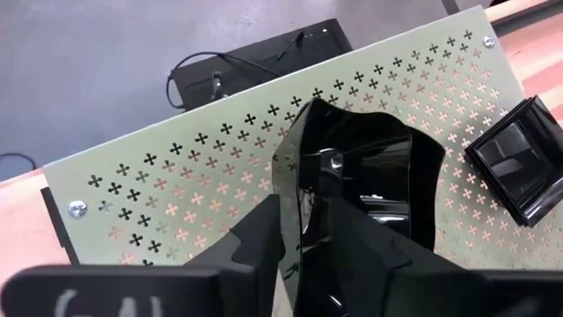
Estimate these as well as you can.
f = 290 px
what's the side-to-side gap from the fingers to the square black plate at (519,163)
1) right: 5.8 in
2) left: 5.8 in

1

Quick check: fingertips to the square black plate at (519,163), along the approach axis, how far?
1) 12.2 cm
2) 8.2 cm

2

